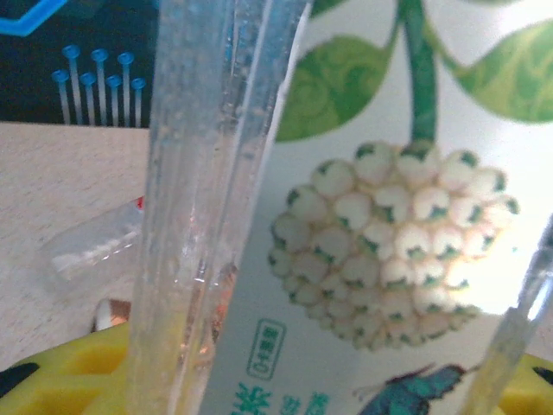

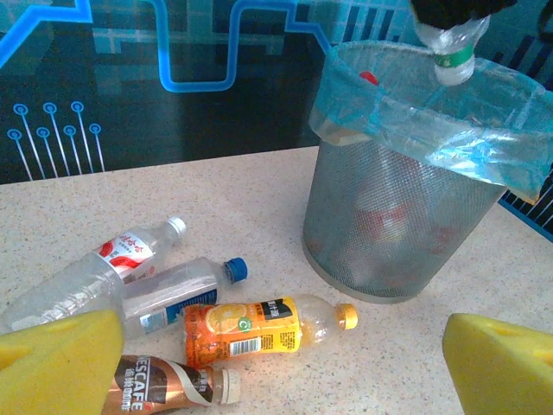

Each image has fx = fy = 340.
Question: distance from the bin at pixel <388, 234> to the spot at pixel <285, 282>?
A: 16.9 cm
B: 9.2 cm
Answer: A

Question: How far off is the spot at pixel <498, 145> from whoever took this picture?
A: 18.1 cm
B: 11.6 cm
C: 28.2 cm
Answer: C

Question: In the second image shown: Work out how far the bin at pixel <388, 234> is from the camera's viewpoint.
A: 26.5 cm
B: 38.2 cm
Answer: B

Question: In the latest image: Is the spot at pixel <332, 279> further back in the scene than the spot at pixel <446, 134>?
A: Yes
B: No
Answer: A

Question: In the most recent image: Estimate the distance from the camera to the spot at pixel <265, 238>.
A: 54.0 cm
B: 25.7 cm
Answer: A

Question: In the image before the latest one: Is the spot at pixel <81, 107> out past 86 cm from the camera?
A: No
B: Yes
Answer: A

